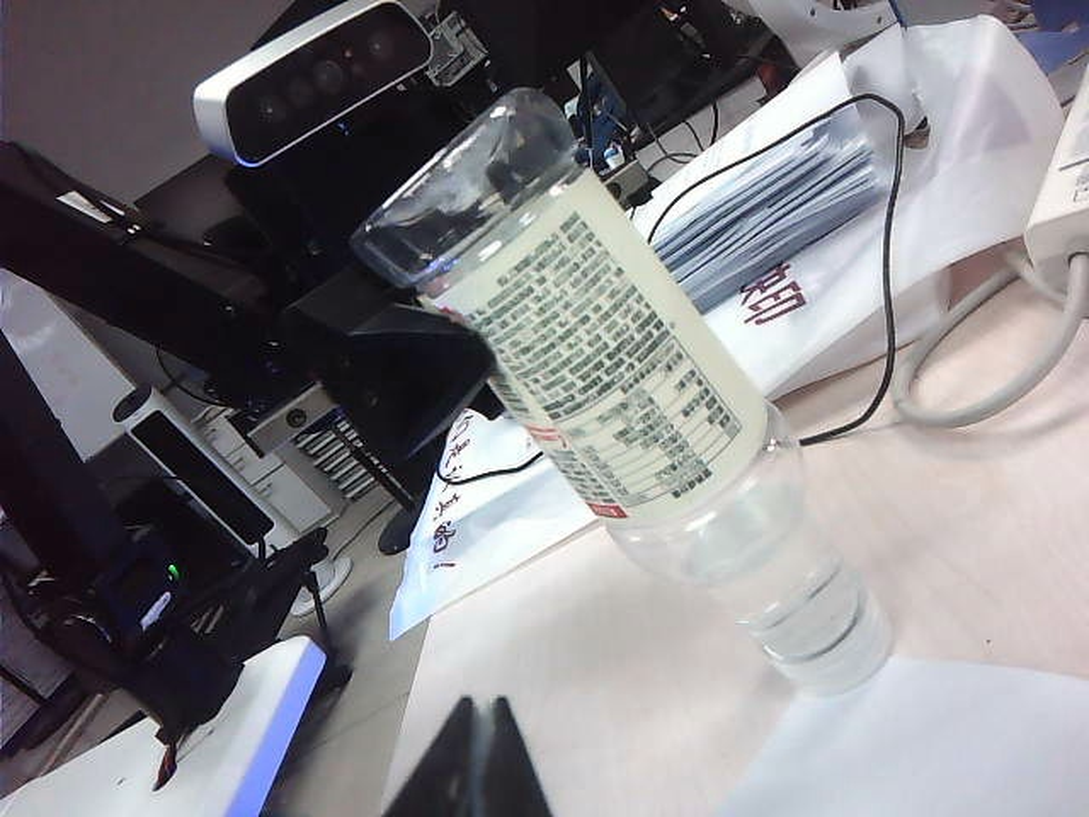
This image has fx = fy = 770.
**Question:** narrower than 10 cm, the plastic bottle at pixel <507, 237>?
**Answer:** Yep.

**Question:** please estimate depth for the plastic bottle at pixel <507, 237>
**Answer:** Estimated at 17.5 cm.

